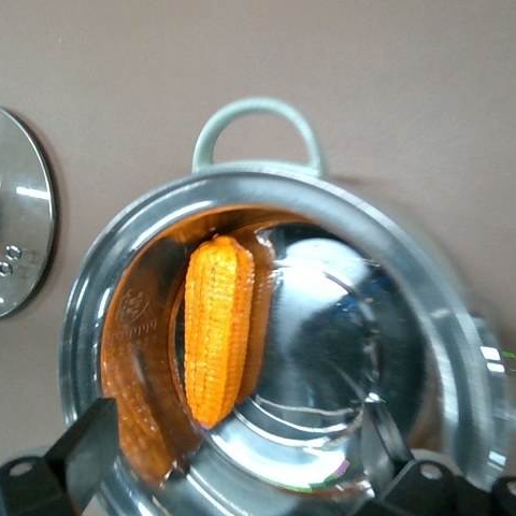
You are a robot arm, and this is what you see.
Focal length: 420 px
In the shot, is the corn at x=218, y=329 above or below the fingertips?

In the shot, the corn at x=218, y=329 is above the fingertips.

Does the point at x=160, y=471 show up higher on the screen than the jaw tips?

No.

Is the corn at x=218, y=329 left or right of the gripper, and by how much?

Best guess: 2.2 cm left.

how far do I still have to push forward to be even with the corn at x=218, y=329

About 10.8 cm along the axis.

